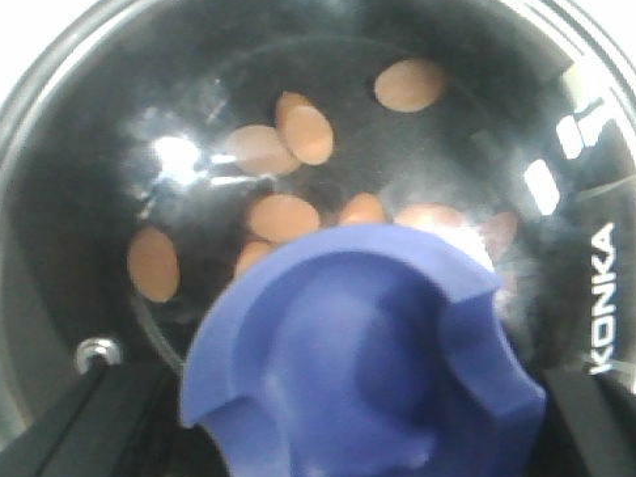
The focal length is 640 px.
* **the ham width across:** 0.7 inches
